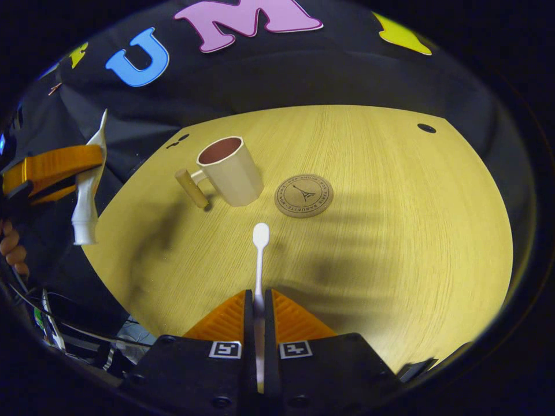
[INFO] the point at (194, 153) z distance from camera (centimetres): 51.2
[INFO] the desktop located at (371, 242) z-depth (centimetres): 20.0
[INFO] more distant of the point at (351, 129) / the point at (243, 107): point at (243, 107)
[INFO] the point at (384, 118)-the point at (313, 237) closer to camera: point at (313, 237)
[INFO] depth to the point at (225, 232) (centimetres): 27.3
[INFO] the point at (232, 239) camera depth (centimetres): 26.1
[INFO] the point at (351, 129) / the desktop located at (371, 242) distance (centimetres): 32.0
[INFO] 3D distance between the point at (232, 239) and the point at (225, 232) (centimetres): 2.1
